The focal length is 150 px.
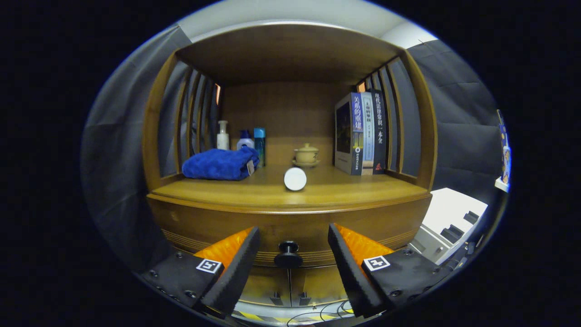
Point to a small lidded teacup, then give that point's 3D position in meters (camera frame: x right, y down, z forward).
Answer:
(306,154), at (0.046, -0.065, 0.548)

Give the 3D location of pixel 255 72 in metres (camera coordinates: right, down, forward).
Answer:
(-0.156, -0.446, 0.459)

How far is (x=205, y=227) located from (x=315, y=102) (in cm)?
65.1

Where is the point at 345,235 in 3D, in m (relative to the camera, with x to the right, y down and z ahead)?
(0.047, 0.070, 0.119)

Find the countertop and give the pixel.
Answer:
(291,192)

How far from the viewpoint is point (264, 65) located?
40.9cm

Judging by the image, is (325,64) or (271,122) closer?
(325,64)

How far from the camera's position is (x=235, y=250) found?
0.095 metres

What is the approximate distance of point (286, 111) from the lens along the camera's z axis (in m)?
0.608

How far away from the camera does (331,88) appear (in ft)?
1.897

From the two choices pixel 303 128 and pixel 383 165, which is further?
pixel 303 128

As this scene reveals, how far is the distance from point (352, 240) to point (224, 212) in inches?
7.00

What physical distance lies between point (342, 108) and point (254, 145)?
0.380 m

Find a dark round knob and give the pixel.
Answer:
(288, 255)

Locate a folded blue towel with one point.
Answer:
[221,164]

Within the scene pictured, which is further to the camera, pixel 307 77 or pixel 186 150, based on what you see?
pixel 307 77

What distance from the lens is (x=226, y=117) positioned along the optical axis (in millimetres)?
607

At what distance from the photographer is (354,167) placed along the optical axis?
1.428ft

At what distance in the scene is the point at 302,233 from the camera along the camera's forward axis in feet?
0.653

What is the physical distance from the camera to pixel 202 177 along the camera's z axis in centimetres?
34.1

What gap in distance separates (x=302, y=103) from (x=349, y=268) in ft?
2.187
